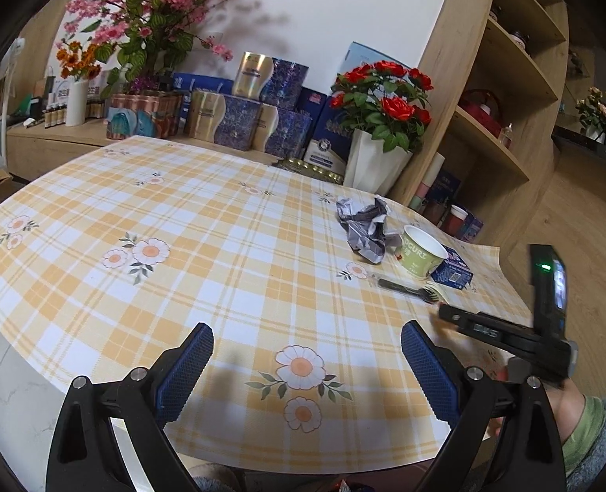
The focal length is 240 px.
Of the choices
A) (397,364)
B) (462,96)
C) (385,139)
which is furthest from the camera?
(462,96)

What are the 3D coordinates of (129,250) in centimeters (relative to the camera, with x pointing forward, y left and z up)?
(19.1, 16.7, -0.3)

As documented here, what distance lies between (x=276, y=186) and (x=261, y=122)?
0.401 meters

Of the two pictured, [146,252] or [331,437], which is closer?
[331,437]

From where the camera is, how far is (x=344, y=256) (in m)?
0.320

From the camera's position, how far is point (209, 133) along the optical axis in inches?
26.86

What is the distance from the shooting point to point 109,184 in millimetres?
265

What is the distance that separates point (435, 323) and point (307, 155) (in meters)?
0.710

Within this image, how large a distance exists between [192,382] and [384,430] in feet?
0.471

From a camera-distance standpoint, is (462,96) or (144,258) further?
(462,96)

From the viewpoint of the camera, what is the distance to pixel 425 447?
12.2 cm

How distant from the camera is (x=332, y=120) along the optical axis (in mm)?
747

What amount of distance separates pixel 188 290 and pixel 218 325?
0.043 m

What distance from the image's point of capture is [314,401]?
14.3cm

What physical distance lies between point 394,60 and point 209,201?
0.811m

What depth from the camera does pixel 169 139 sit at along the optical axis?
0.622 metres

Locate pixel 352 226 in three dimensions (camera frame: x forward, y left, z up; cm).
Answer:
(35.6, -7.4, 2.9)

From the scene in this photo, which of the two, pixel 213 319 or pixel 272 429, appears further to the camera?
pixel 213 319

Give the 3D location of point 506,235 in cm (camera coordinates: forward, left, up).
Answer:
(64.5, -73.2, 4.6)

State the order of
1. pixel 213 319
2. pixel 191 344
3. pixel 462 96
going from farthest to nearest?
1. pixel 462 96
2. pixel 213 319
3. pixel 191 344

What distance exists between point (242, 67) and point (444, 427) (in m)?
0.908

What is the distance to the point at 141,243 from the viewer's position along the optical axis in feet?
0.675

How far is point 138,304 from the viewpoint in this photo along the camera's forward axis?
15.3 cm
